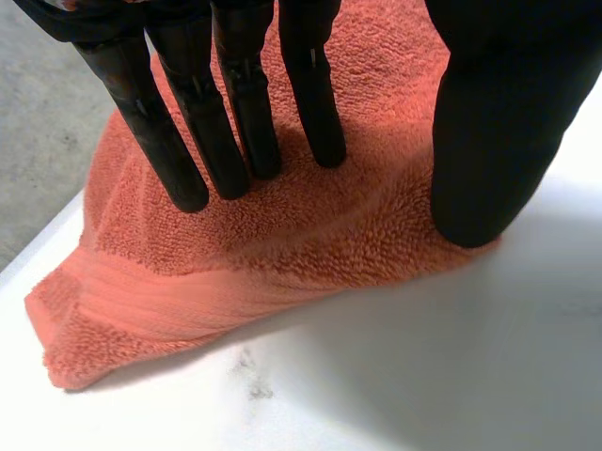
how far away is point <14, 302> from the camera in this shot
a) 94.4 cm b) 25.8 cm c) 49.4 cm
c) 49.4 cm

Tell me whether point <8, 127> is closer to the camera than point <1, 301>.
a) No b) Yes
a) No

Where along the depth axis is point <68, 57>, counting from the camera?
a) 67.6 cm b) 517.5 cm c) 262.6 cm d) 133.3 cm
a) 67.6 cm

Say the depth of point <5, 252>.
a) 60.4 cm b) 127.8 cm
a) 60.4 cm

Along the viewing direction, how far away is point <55, 52>?
a) 66.3 cm b) 33.2 cm
a) 66.3 cm

Depth of point <29, 269> from the viewer?
a) 27.7 cm b) 54.9 cm c) 39.0 cm
b) 54.9 cm

